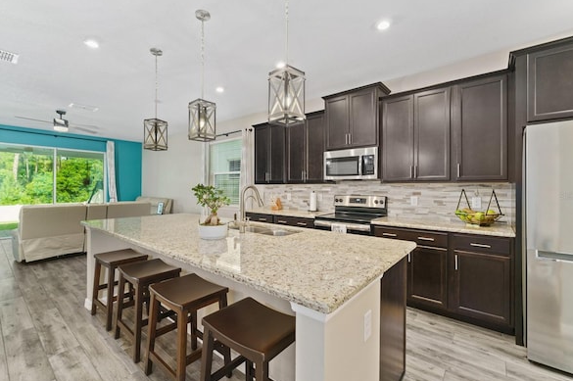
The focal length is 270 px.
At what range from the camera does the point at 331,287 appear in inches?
38.1

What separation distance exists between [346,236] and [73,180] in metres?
8.03

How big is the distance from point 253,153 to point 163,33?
2.61 m

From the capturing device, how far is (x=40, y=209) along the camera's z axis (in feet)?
13.9

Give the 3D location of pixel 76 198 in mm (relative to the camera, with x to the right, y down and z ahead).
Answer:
(-5700, 217, 7235)

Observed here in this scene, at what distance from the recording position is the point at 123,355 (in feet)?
6.56

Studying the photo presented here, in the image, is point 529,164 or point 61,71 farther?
point 61,71

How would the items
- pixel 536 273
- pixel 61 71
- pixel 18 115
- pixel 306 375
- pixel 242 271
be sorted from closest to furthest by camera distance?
1. pixel 306 375
2. pixel 242 271
3. pixel 536 273
4. pixel 61 71
5. pixel 18 115

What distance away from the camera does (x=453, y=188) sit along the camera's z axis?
3.05m

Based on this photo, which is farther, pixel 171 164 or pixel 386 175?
pixel 171 164

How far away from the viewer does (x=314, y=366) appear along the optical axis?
92cm

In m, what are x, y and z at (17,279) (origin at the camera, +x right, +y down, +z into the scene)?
(-3.58, 1.19, 3.50)

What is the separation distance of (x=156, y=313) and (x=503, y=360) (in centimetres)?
253

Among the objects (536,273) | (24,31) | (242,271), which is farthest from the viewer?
(24,31)

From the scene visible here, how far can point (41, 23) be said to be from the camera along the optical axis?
231cm

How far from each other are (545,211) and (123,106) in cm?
565

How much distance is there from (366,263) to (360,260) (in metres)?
0.07

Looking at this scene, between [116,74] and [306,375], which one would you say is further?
[116,74]

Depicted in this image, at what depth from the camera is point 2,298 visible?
9.54 feet

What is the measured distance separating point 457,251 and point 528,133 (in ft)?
3.66

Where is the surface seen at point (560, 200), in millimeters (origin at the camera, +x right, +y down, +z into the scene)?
(1905, 70, 1922)

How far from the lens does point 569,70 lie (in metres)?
2.09

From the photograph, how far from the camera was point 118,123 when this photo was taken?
19.6 feet
